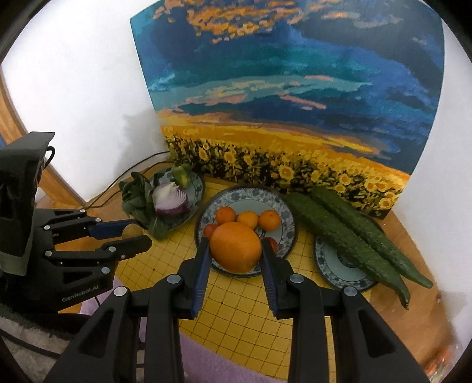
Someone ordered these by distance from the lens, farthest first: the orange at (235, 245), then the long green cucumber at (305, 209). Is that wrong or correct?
wrong
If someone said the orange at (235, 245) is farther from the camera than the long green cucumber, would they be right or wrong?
wrong
